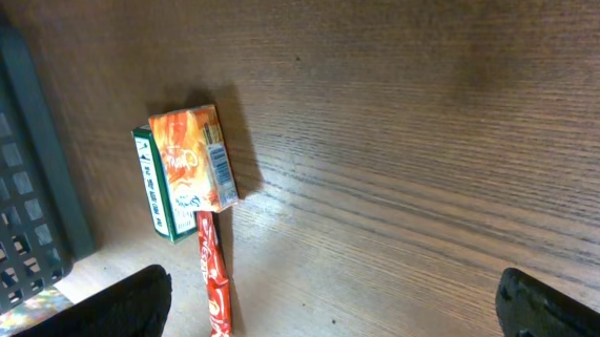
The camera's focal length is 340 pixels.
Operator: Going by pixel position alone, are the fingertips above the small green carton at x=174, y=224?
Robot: no
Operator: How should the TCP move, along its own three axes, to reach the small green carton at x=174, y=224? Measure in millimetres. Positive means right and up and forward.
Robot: (-132, -95, 162)
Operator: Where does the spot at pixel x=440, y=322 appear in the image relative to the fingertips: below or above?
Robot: below
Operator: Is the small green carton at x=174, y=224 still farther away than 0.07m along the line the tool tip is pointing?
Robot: yes
